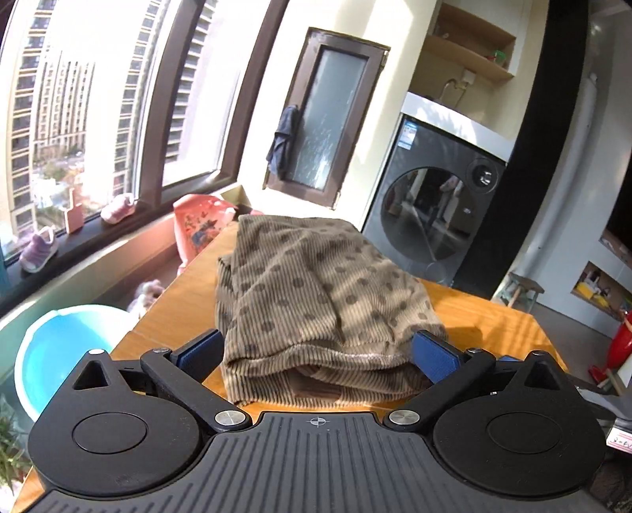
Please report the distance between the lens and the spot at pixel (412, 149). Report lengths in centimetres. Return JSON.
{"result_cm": 136.4}

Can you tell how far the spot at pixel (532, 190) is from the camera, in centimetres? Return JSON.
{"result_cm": 130.8}

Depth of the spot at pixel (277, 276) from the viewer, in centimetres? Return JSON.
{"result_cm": 23.7}

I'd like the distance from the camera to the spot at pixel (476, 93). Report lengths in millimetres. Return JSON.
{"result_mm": 1745}

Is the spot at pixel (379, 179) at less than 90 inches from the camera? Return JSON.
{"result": true}

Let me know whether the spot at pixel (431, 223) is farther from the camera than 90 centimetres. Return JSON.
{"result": true}

